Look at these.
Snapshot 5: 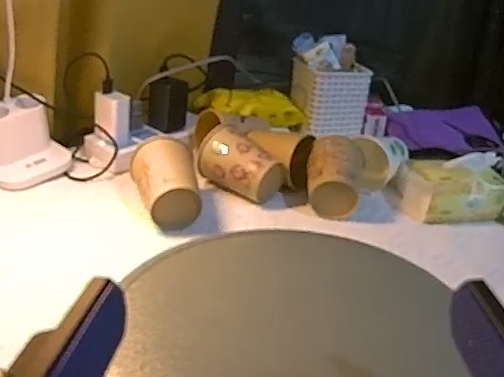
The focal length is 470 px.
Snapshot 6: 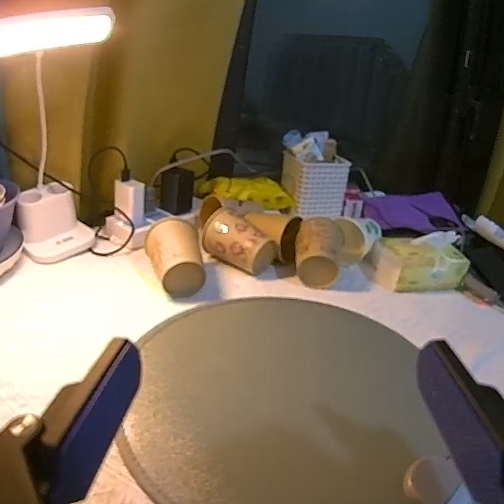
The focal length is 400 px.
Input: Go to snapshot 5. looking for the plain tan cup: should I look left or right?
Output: Left.
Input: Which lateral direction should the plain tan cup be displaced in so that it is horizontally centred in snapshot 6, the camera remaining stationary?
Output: Right.
